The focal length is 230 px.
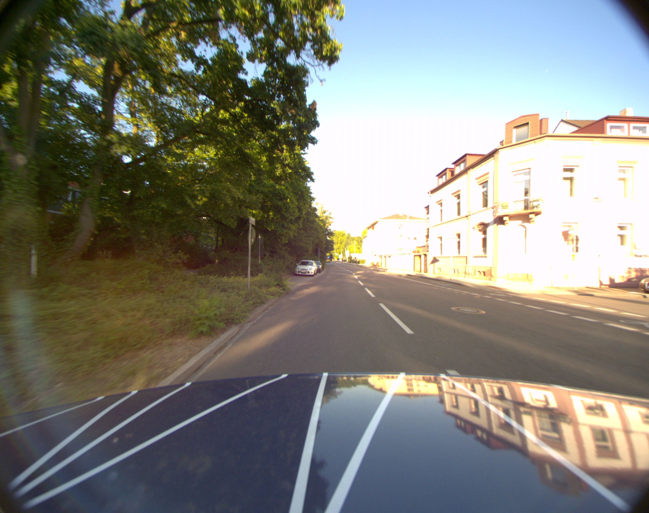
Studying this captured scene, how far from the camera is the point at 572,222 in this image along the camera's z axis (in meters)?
14.4

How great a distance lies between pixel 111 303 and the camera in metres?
5.39

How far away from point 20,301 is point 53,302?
0.40 metres

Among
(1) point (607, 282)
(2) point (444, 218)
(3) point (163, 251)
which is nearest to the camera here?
(3) point (163, 251)

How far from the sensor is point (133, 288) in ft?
20.2

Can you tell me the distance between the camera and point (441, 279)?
18864 mm

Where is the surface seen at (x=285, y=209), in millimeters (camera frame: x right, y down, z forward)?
(-2429, -3029, 13847)

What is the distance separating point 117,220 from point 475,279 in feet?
71.7

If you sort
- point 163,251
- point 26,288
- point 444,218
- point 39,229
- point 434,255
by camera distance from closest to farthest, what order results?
1. point 26,288
2. point 39,229
3. point 163,251
4. point 444,218
5. point 434,255

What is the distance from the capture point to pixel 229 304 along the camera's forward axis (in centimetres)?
591

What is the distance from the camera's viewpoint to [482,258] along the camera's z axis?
1770 centimetres

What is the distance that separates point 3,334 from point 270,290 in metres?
6.64

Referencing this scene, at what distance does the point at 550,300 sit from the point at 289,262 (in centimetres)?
1844

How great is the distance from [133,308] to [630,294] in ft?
73.3

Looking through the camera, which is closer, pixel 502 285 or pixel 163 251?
pixel 163 251

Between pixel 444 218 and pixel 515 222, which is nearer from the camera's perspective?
pixel 515 222

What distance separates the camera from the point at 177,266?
7.67m

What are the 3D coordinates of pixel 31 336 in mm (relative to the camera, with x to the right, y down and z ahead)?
(-3796, 993, 2940)

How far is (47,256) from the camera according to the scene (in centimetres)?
568

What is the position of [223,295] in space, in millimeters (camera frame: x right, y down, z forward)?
(-3335, 1183, 7467)

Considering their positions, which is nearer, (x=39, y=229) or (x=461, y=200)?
(x=39, y=229)

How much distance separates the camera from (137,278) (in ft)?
21.7

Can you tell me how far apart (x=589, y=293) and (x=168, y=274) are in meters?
20.7
